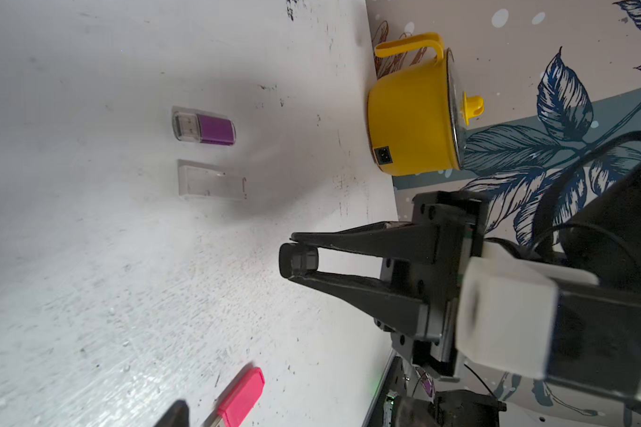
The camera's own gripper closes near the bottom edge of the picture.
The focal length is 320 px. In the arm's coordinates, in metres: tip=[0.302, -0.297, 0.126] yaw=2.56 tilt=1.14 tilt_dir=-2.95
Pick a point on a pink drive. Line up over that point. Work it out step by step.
Pink drive: pixel (236, 406)
Where the gripper would land: (99, 372)
Gap right in the image ~ 0.090 m
Gap up in the image ~ -0.033 m
Image right, in the arm's axes = (cos(yaw), sin(yaw)) = (cos(2.56), sin(2.56)) = (-0.836, 0.549)
Image up, in the arm's axes = (-sin(yaw), cos(yaw)) = (-0.549, -0.836)
Move = gap right * image right + gap up * image up = 0.090 * (-0.836, 0.549) + (-0.033) * (-0.549, -0.836) = (-0.057, 0.077) m
Goal = tip + move = (0.302, -0.297) + (-0.057, 0.077) = (0.245, -0.220) m
Length of the move = sqrt((-0.057)**2 + 0.077**2) = 0.096 m
Lined up to begin with (within 0.02 m)? 0.096 >= 0.02, so no
